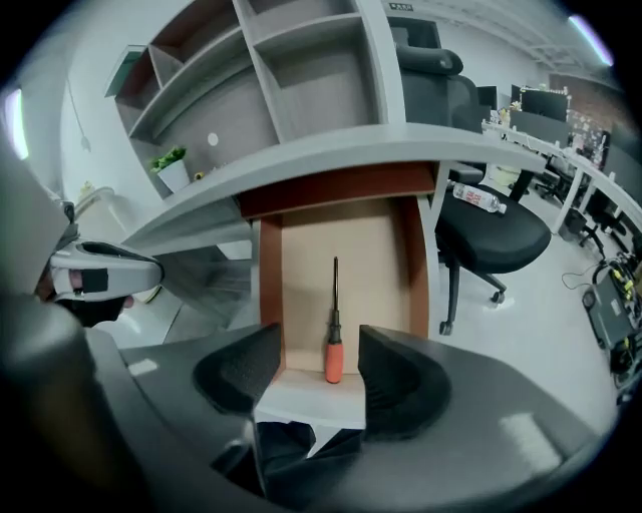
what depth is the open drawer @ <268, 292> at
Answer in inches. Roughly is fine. 7 inches, roughly.
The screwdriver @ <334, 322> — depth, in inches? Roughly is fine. The depth is 7 inches.
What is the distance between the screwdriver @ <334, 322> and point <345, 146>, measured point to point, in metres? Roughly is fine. About 0.18 metres.
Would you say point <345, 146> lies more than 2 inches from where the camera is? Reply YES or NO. YES
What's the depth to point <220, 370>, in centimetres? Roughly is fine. Close to 4 centimetres.
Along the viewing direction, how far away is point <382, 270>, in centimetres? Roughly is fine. Estimated at 19 centimetres.
